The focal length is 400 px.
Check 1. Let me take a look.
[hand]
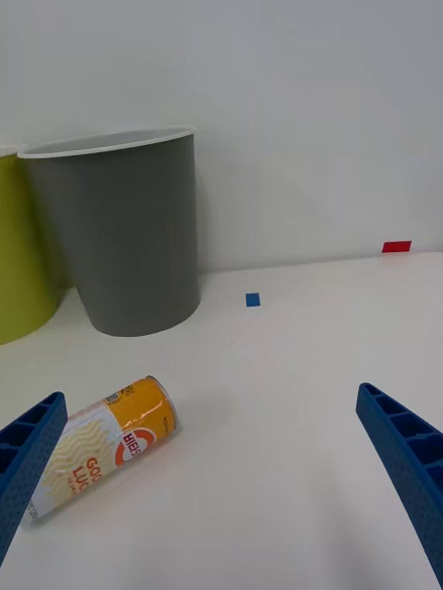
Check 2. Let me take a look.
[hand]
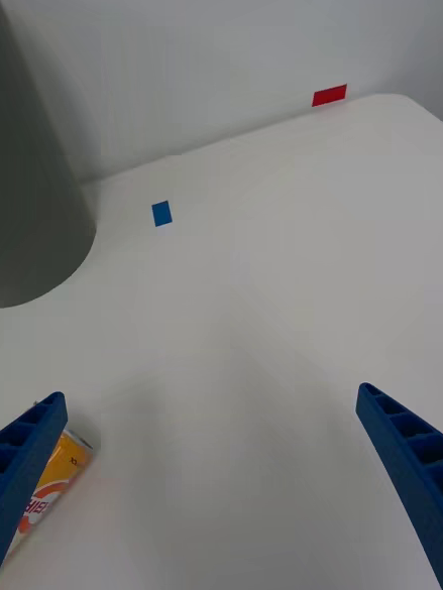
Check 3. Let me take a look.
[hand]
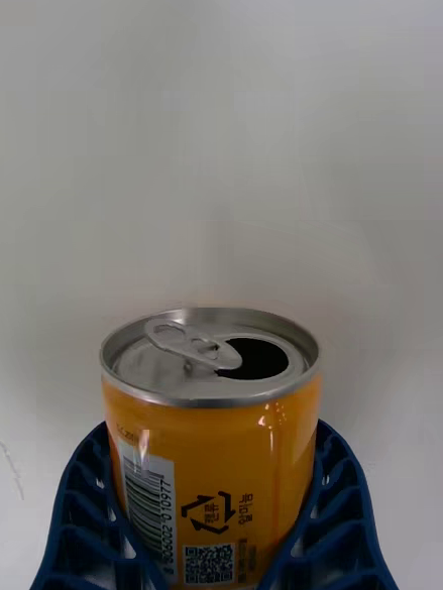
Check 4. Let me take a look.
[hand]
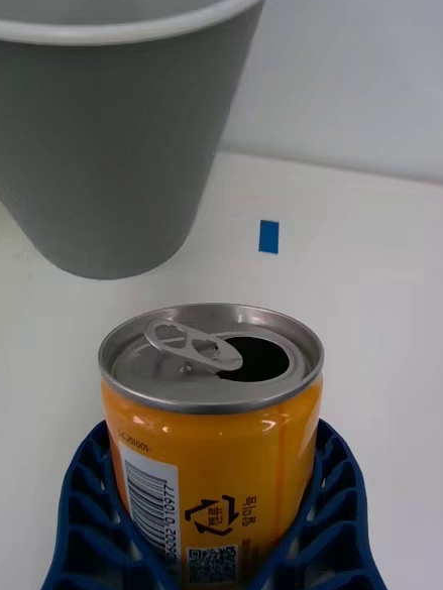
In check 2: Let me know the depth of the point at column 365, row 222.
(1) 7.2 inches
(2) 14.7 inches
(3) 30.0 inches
2
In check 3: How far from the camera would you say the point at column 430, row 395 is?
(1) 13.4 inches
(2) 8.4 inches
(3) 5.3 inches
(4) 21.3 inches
3
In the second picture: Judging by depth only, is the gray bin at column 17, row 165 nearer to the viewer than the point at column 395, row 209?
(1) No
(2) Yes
2
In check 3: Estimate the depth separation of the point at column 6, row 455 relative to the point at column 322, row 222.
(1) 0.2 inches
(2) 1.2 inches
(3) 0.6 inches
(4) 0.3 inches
2
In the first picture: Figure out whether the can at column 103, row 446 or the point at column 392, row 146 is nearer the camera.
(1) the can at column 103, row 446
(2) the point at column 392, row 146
1
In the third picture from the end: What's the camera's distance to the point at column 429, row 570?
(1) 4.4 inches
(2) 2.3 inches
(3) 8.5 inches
3
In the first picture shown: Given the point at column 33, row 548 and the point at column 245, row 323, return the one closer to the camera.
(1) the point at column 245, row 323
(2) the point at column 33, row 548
2
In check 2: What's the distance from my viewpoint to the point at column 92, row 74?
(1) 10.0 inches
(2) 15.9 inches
2
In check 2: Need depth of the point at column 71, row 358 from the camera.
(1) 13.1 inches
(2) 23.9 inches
1
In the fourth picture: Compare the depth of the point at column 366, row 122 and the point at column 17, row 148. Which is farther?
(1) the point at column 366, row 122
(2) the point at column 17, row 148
1
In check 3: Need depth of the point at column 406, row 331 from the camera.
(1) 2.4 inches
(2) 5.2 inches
2
